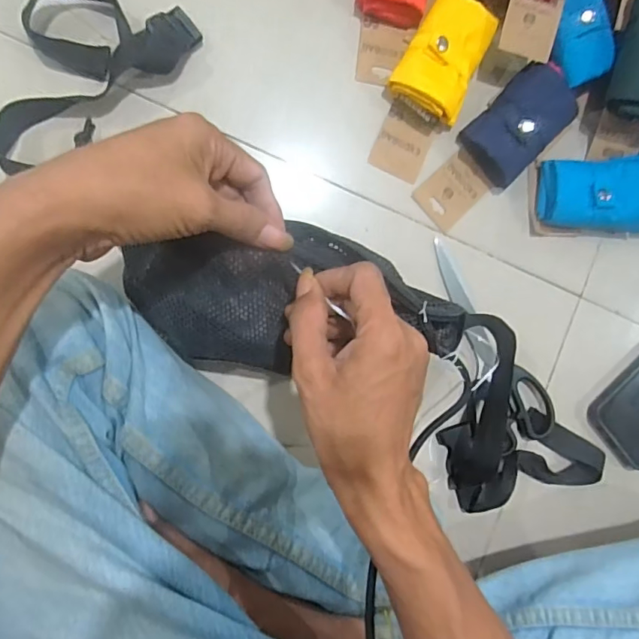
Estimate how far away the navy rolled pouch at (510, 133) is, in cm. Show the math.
Edges: (564, 76), (477, 164)
Actual span ≈ 10.6 cm
Span in pixels = √((564 - 477)² + (164 - 76)²) = 124 px
Focal length ≈ 500 px
Distance = focal length · actual span / span in pixels = 500 · 10.6 / 124 = 42.7 cm
